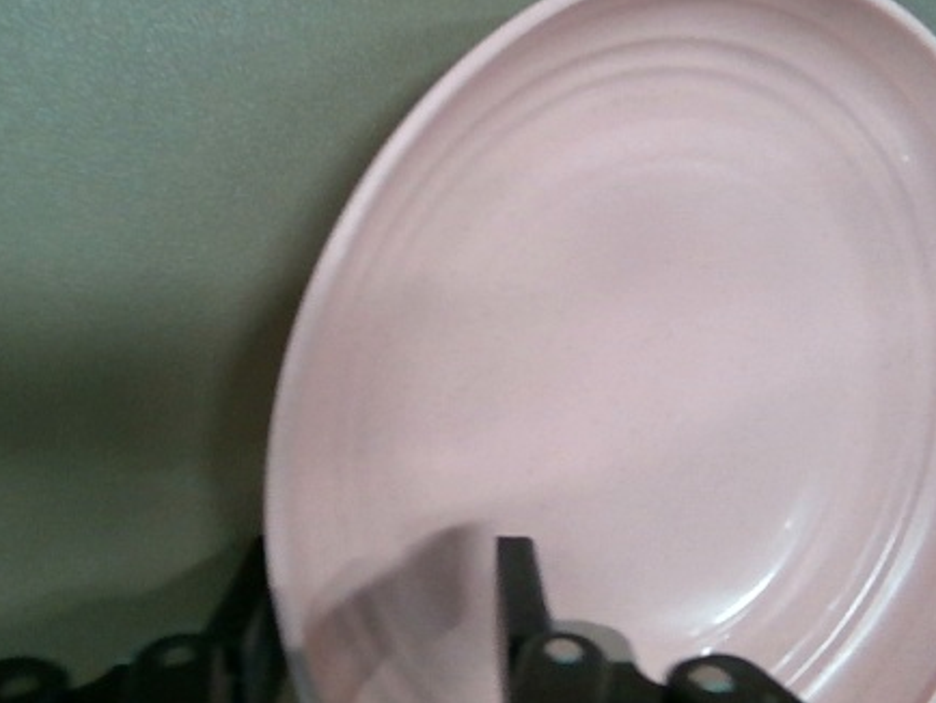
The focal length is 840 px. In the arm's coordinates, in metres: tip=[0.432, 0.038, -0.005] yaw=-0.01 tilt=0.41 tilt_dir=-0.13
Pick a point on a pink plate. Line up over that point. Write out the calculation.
Pink plate: at (678, 324)
Going straight down, the gripper lands at: (394, 584)
Error right in the image ≈ 0.072 m
Error up in the image ≈ 0.045 m
Image right, in the arm's axes = (cos(yaw), sin(yaw)) = (cos(-0.01), sin(-0.01)) = (1.000, -0.010)
Image up, in the arm's axes = (-sin(yaw), cos(yaw)) = (0.010, 1.000)
Move = error right * image right + error up * image up = 0.072 * (1.000, -0.010) + 0.045 * (0.010, 1.000) = (0.072, 0.044) m
New position = tip + move = (0.432, 0.038) + (0.072, 0.044) = (0.504, 0.082) m
Length of the move = sqrt(0.072^2 + 0.044^2) = 0.084 m
Lined up already (within 0.02 m)? 0.084 >= 0.02, so no
